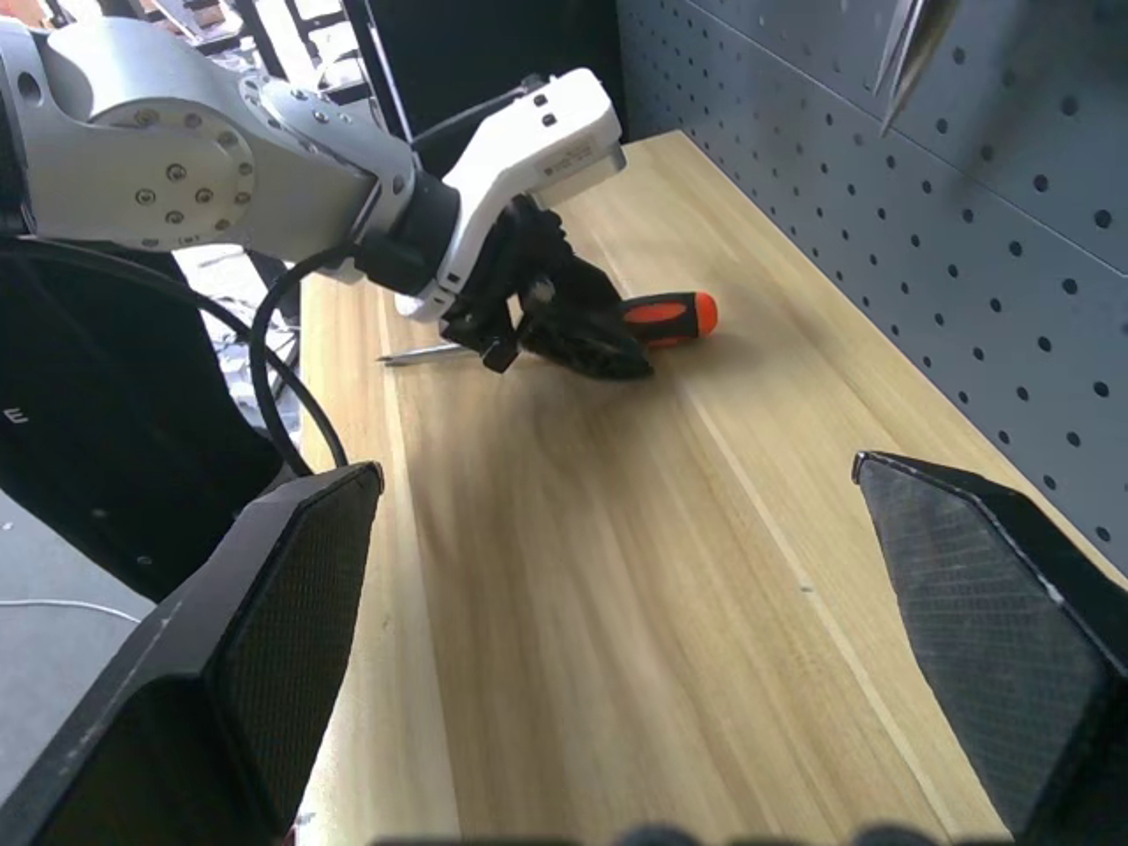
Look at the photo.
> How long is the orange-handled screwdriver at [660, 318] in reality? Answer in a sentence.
It comes to about 4.6 cm.
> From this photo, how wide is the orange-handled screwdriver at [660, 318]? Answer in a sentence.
That'd be about 2.5 cm.
